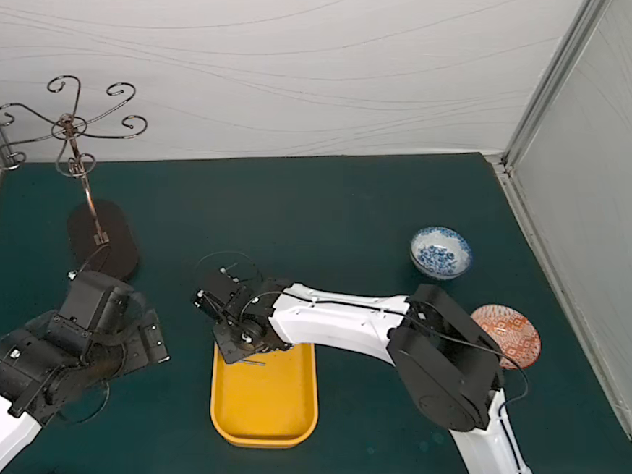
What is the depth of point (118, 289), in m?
0.57
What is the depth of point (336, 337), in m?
0.60
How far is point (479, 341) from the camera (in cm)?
54.9
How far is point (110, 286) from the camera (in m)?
0.56
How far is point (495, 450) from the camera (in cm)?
57.7
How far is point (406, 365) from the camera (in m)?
0.51
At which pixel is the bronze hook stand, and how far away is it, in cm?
(103, 240), 107.2 cm
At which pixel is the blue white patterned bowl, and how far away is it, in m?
(442, 253), 1.059 m
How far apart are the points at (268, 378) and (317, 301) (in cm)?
33.3
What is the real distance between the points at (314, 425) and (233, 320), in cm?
21.7
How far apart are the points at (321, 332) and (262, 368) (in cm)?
33.0
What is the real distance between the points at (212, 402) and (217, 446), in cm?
8.1
